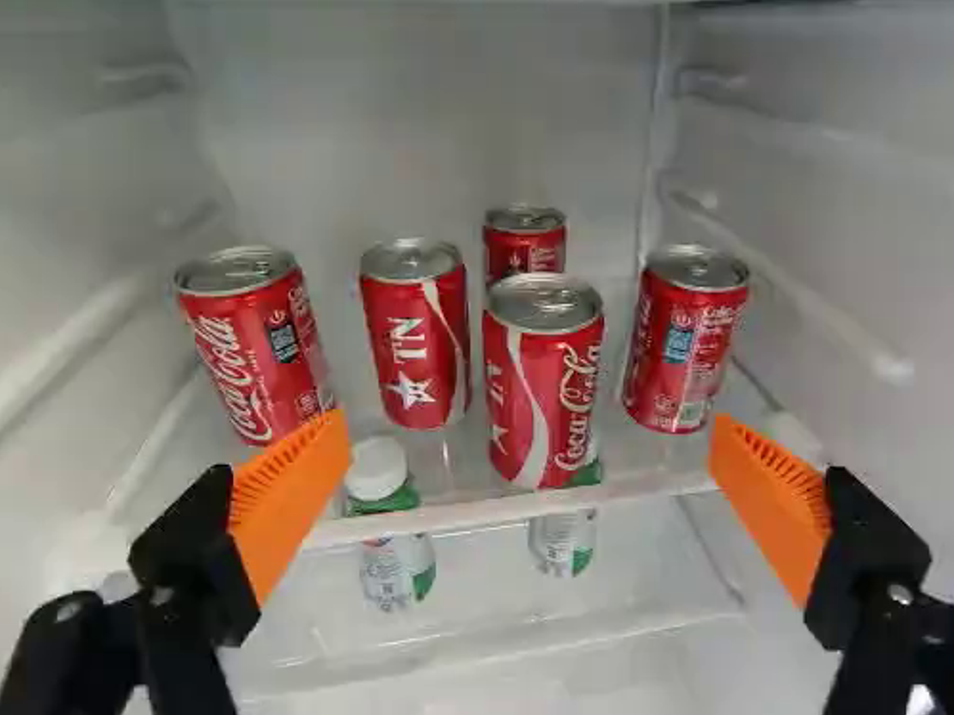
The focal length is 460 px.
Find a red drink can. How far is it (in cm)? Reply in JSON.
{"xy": [522, 236], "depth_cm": 28.8}
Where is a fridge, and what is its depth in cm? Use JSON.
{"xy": [845, 81], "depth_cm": 22.8}
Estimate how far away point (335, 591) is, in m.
0.36
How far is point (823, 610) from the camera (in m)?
0.11
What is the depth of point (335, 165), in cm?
38.4
